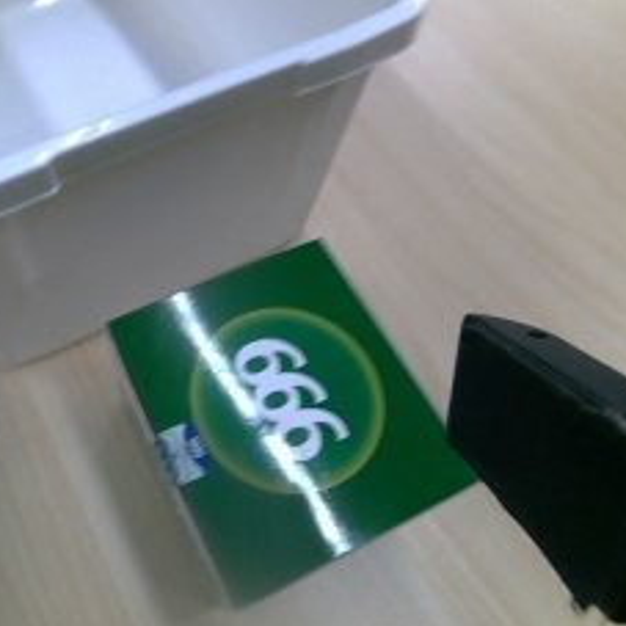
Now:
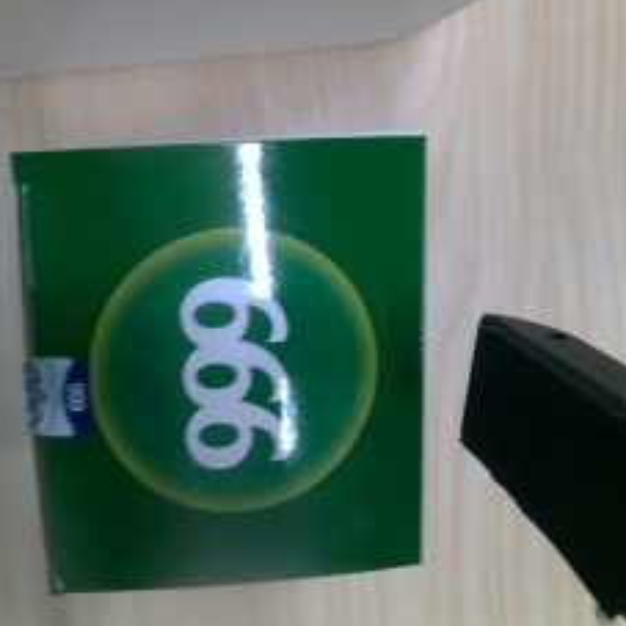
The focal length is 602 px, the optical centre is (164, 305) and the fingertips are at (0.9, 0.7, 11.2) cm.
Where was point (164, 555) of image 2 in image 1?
[283, 537]
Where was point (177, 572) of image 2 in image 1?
[297, 546]
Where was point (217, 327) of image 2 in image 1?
[263, 370]
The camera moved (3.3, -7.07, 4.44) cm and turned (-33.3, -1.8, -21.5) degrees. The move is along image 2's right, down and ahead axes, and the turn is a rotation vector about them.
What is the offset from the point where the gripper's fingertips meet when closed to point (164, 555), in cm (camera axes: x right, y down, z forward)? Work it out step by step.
Match in image 1: (283, 537)
Lens distortion: small
Corrected for the turn = (283, 537) rotated by (33.3, 1.8, 21.5) degrees = (271, 212)
Shift in y = 212 − 555 = -343 px
Pixels from centre = 212 − 305 = -93 px
Depth = (focal length × move down − pixels from centre × move ahead) / shift = (602 × (-7.07) − (-93) × 4.44) / (-343) = (-4256.14 − (-412.92)) / (-343) = -3843.22 / (-343) = 11.2 cm
Right of the camera = (x − centre x) × depth / focal length = (164 − 164) × 11.2 / 602 = 0.0 cm
Down from the camera = (y − centre y) × depth / focal length = (555 − 305) × 11.2 / 602 = 4.7 cm
Offset = (right, down, depth) − fingertips = (0.0, 4.7, 11.2) − (0.9, 0.7, 11.2) = (-0.9, 4.0, 0.0) cm
Is that point where the fingertips would close? no
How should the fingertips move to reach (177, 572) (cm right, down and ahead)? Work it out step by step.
Match in image 1: (297, 546)
Lens distortion: small
Corrected for the turn = (297, 546) rotated by (33.3, 1.8, 21.5) degrees = (279, 224)
Shift in y = 224 − 572 = -348 px
Pixels from centre = 224 − 305 = -81 px
Depth = (focal length × move down − pixels from centre × move ahead) / shift = (602 × (-7.07) − (-81) × 4.44) / (-348) = (-4256.14 − (-359.64)) / (-348) = -3896.5 / (-348) = 11.2 cm
Right of the camera = (x − centre x) × depth / focal length = (177 − 164) × 11.2 / 602 = 0.2 cm
Down from the camera = (y − centre y) × depth / focal length = (572 − 305) × 11.2 / 602 = 5.0 cm
Offset = (right, down, depth) − fingertips = (0.2, 5.0, 11.2) − (0.9, 0.7, 11.2) = (-0.7, 4.3, 0.0) cm
Is that point where the fingertips would close? no
